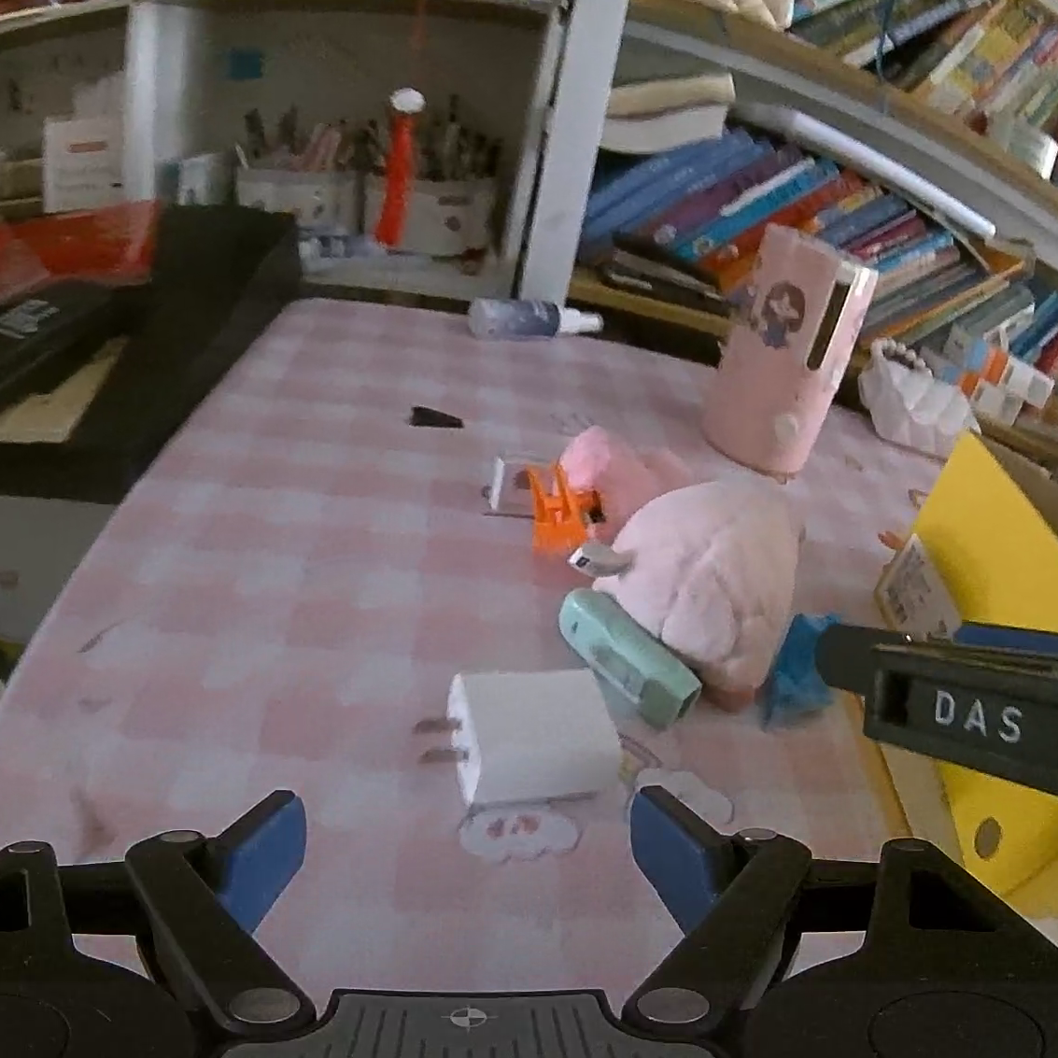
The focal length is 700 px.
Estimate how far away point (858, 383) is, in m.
0.581
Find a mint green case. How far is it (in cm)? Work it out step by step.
Pixel: (596, 627)
Edge pixels: (567, 596), (685, 713)
Size in the image = sqrt((685 - 567)^2 + (713 - 596)^2) = 166 px
Physical size: about 6.7 cm
Distance from the camera = focal length * physical size / size in the image = 700 * 6.7 / 166 = 28.3 cm
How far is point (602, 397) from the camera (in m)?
0.483
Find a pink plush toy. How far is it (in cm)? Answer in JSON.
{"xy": [600, 462], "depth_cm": 30.7}
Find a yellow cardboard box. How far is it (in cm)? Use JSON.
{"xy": [1026, 556], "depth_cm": 23.5}
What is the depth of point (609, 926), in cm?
20.7
